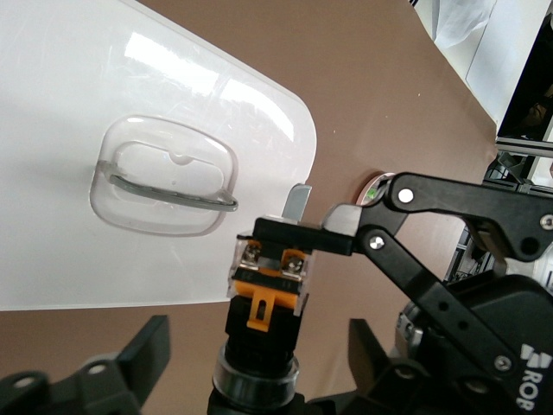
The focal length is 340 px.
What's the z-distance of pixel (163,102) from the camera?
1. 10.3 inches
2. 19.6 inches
1. 10.3 inches
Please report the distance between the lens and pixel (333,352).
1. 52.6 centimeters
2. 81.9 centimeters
2. 81.9 centimeters
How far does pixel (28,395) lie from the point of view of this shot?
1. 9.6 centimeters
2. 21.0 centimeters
1. 9.6 centimeters
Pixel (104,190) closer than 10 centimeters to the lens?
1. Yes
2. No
2. No
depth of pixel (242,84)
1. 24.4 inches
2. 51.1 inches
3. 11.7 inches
3. 11.7 inches
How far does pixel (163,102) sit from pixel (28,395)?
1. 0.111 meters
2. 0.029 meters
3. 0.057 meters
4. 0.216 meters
4. 0.216 meters
